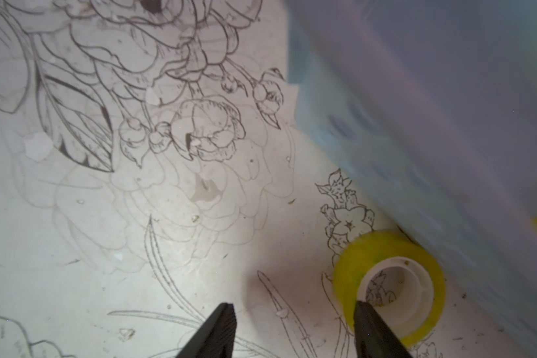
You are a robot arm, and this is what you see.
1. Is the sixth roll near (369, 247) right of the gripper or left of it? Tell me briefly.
Should be right.
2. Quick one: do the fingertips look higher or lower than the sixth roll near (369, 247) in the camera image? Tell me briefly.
In the camera image, the fingertips appear lower than the sixth roll near (369, 247).
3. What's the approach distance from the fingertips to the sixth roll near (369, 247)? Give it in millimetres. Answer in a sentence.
The sixth roll near (369, 247) is 22 mm ahead.
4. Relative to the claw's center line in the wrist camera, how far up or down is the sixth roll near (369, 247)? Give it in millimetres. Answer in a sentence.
Shift 18 mm up to line up.
